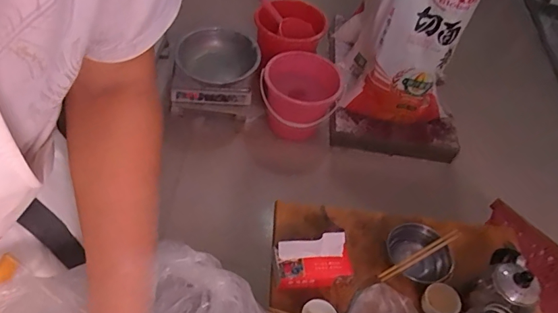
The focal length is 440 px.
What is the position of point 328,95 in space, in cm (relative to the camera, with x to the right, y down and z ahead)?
(18.4, -23.2, 174.5)

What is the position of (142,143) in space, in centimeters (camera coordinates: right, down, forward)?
(-11.8, -1.1, 37.5)

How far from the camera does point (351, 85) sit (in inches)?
76.59

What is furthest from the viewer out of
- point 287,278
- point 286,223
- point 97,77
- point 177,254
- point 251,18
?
point 251,18

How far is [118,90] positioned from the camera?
37.4 cm

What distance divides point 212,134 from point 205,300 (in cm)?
144.4

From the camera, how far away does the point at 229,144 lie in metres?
1.860

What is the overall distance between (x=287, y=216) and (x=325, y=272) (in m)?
0.163

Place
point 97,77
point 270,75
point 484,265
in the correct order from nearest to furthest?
point 97,77, point 484,265, point 270,75

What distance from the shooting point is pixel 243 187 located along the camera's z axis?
1.826m

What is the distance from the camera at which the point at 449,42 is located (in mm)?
1556

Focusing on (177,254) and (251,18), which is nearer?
(177,254)

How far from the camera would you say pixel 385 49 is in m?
1.632

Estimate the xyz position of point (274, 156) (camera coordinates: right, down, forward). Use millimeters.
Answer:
(-22, 1, 1913)

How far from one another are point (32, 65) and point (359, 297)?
855 millimetres

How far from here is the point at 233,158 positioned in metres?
1.846

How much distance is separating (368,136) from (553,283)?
32.43 inches

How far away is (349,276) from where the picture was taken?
947mm

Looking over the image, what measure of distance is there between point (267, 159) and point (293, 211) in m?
0.846

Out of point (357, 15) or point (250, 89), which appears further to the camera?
point (357, 15)

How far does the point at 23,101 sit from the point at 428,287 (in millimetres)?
898

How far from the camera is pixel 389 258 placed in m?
0.996

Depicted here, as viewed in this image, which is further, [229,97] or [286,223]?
[229,97]
